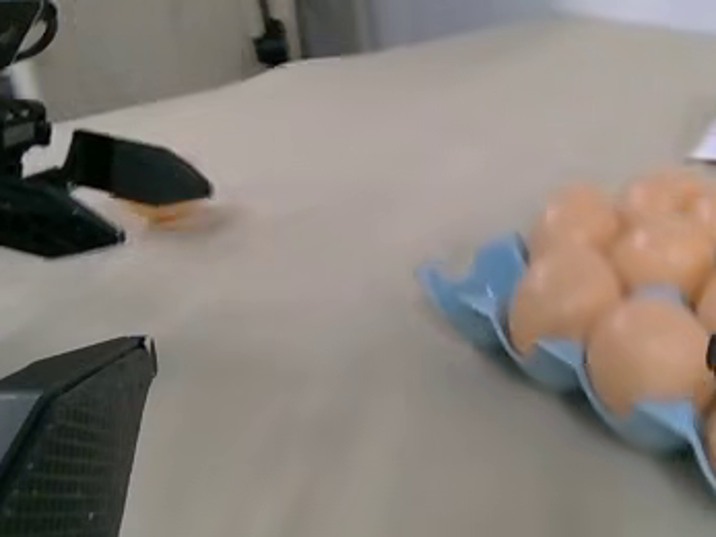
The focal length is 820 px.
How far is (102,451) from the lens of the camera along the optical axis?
8.5 centimetres

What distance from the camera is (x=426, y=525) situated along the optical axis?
25.4 centimetres

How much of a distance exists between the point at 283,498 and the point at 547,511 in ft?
0.288

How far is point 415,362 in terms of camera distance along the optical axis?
0.341m

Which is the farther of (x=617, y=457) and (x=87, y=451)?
(x=617, y=457)

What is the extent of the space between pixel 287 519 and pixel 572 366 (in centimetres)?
10.8

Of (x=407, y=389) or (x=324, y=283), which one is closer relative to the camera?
(x=407, y=389)

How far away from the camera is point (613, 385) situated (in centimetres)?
25.8

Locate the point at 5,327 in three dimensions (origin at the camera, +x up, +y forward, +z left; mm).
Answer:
(-30, 413, 177)

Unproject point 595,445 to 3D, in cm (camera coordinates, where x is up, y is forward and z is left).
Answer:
(-6.2, 28.1, -8.4)

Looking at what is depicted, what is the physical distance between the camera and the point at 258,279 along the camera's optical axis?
431 mm

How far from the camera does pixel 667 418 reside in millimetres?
242

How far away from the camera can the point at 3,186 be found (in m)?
0.337

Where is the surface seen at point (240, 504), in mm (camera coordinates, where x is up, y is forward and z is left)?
(-80, 273, 39)

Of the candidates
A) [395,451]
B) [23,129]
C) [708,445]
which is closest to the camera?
[708,445]

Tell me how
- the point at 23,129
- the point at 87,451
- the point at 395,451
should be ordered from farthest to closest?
the point at 23,129
the point at 395,451
the point at 87,451

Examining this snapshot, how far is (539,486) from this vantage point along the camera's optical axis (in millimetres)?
264

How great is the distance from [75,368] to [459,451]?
0.219 m

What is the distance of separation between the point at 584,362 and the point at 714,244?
8.8cm

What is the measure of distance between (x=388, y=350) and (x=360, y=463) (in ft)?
0.251

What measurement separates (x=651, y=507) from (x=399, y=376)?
0.382 feet

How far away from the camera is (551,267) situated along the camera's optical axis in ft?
0.997

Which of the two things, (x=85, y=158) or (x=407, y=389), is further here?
(x=85, y=158)
